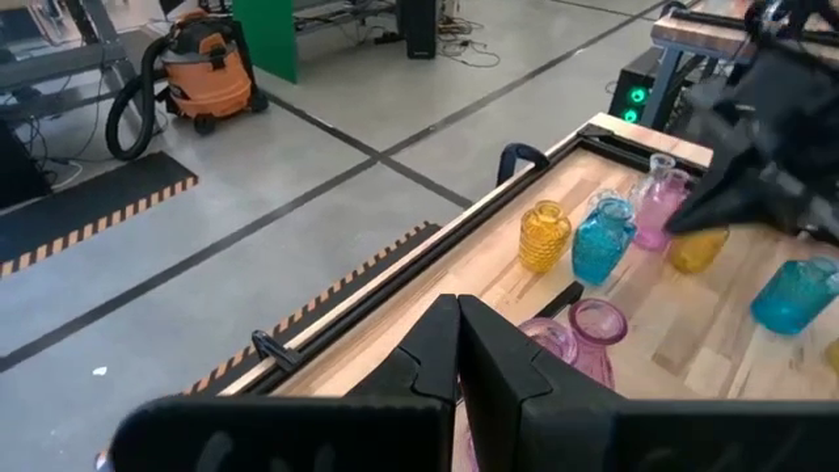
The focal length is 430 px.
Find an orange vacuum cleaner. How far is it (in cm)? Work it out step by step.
Position in the image: (211, 91)
Edges: (114, 102), (248, 56)
Size in the image = sqrt((248 - 114)^2 + (102 - 56)^2) = 142 px
True size ≈ 84.4 cm
Distance from the camera = focal length * true size / size in the image = 430 * 84.4 / 142 = 255.6 cm
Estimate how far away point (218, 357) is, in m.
1.527
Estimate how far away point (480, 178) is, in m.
2.358
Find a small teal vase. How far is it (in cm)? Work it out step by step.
Position in the image: (604, 235)
Edges: (581, 225), (623, 253)
Size in the image = sqrt((623 - 581)^2 + (253 - 225)^2) = 50 px
True size ≈ 6.7 cm
Distance from the camera = focal length * true size / size in the image = 430 * 6.7 / 50 = 57.6 cm
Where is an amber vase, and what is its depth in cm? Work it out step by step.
Position in the image: (546, 224)
Edges: (542, 272), (548, 200)
Size in the image = sqrt((548 - 542)^2 + (272 - 200)^2) = 72 px
True size ≈ 11.0 cm
Distance from the camera = focal length * true size / size in the image = 430 * 11.0 / 72 = 65.7 cm
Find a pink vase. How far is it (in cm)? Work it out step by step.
Position in the image: (665, 194)
Edges: (643, 248), (673, 170)
Size in the image = sqrt((673 - 643)^2 + (248 - 170)^2) = 84 px
True size ≈ 13.1 cm
Distance from the camera = focal length * true size / size in the image = 430 * 13.1 / 84 = 67.1 cm
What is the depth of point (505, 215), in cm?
75.3
